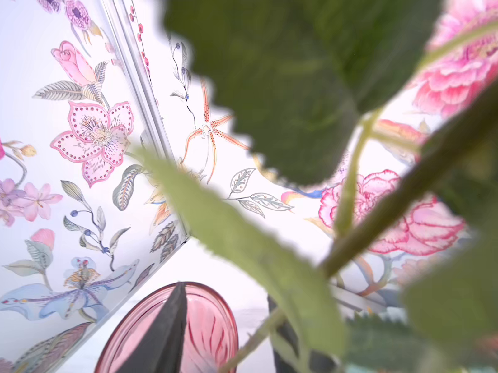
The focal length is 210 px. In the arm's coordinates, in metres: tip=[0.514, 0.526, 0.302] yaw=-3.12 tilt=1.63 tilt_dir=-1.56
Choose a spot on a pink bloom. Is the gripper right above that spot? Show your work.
Pink bloom: pixel (94, 144)
Going straight down, the gripper lands at: (227, 297)
Gap right in the picture ≈ -0.266 m
Gap up in the picture ≈ 0.343 m
Picture right, in the arm's axes = (cos(yaw), sin(yaw)) = (cos(-3.12), sin(-3.12)) = (-1.000, -0.022)
Picture up, in the arm's axes = (-sin(yaw), cos(yaw)) = (0.022, -1.000)
Move = gap right × picture right + gap up × picture up = -0.266 × (-1.000, -0.022) + 0.343 × (0.022, -1.000) = (0.274, -0.337) m
New position = tip + move = (0.514, 0.526) + (0.274, -0.337) = (0.788, 0.189) m
Distance to move = √(0.274² + (-0.337)²) = 0.434 m
Lined up (within 0.02 m)? 0.434 ≥ 0.02, so no
